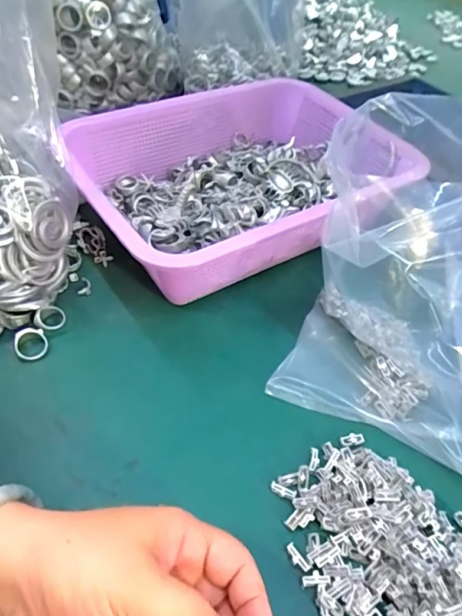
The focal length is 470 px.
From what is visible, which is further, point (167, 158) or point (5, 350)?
point (167, 158)

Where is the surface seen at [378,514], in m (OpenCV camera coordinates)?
(0.089, 0.124, 0.279)

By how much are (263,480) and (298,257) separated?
221mm

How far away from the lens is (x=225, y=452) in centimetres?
31.7

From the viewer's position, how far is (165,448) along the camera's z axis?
0.318 m

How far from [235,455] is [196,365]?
3.04 inches

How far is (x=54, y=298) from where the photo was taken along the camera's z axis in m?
0.383

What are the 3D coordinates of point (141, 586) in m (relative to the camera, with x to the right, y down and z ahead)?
(-0.037, 0.116, 0.194)

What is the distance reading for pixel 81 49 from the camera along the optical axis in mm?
497

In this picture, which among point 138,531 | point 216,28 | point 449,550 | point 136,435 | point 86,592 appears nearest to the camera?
point 86,592

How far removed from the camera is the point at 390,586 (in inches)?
10.12

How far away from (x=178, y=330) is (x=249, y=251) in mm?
88

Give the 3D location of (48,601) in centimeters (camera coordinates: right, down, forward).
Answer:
(-7.4, 12.0, 19.0)

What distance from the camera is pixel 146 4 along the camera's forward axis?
0.520 meters

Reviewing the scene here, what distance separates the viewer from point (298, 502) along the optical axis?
0.286 m

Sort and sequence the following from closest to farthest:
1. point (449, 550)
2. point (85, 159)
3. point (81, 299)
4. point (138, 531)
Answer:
point (138, 531), point (449, 550), point (81, 299), point (85, 159)

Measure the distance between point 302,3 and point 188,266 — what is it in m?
0.800

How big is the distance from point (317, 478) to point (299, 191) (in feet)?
0.880

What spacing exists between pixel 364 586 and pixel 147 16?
0.561 m

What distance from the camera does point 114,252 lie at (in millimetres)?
426

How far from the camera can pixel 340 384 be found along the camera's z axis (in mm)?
353

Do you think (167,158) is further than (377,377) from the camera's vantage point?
Yes
